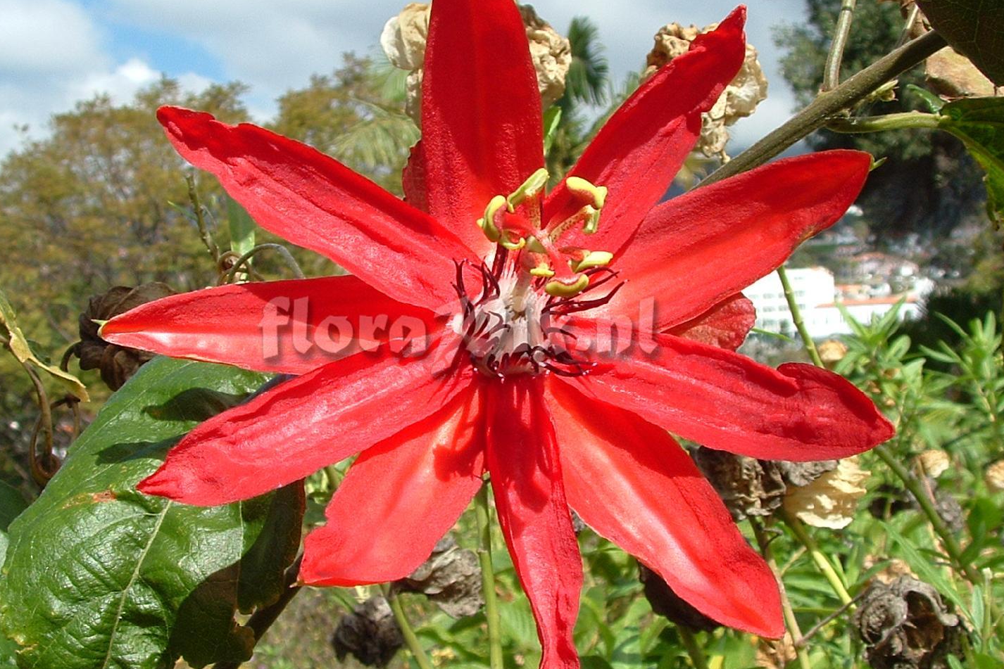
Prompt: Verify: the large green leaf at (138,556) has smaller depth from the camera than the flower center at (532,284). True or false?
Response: True.

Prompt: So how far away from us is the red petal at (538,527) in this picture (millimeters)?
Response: ~167 millimeters.

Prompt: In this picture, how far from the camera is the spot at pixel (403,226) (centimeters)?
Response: ~17.7 centimeters.

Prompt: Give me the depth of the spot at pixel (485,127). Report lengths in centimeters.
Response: ~17.7 centimeters.

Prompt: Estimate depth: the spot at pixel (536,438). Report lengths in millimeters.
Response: ~176 millimeters.

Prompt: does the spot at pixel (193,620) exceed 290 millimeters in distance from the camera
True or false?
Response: False.

